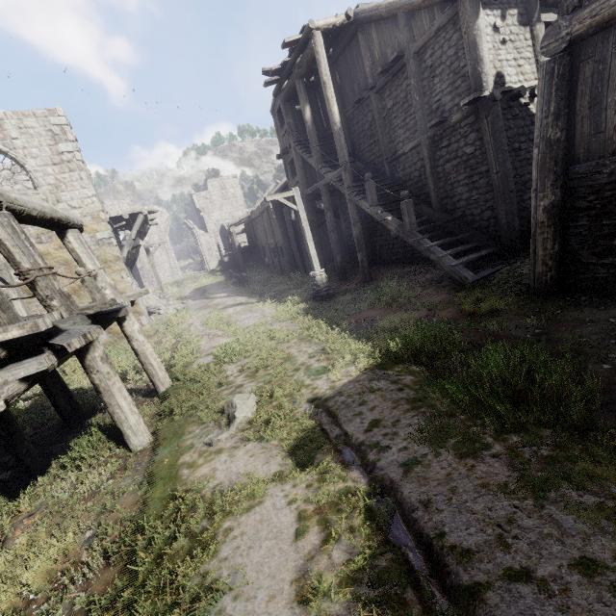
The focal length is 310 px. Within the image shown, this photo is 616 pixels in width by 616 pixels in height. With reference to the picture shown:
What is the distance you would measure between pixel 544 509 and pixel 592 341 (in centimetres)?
352

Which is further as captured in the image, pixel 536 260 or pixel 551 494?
pixel 536 260

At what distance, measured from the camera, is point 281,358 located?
7.76m

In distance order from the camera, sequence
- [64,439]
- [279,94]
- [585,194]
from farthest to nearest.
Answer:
[279,94] > [64,439] > [585,194]

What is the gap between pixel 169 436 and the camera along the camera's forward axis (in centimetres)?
565

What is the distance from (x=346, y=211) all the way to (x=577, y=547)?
17.6m

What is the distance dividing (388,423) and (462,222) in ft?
31.7

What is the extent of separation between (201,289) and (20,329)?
2446cm

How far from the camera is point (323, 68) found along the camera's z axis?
1253 centimetres

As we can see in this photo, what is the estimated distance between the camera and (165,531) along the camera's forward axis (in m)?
3.50

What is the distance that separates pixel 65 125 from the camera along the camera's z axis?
1455cm

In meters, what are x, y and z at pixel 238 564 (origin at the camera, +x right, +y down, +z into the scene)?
(-0.63, 2.32, 2.79)

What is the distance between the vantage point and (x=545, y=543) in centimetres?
228

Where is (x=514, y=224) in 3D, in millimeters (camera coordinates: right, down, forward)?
(6462, -2606, 9641)

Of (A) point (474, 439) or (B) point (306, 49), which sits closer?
(A) point (474, 439)

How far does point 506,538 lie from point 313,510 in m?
1.70

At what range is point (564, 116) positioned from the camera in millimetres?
5848

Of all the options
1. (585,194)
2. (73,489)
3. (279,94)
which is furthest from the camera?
(279,94)

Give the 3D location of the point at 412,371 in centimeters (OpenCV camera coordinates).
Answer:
(184, 111, 542)

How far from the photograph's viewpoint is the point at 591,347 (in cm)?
475

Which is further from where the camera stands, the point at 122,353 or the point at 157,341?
the point at 157,341

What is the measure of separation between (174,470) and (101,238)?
14.9 meters

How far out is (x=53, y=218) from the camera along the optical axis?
6.27 metres
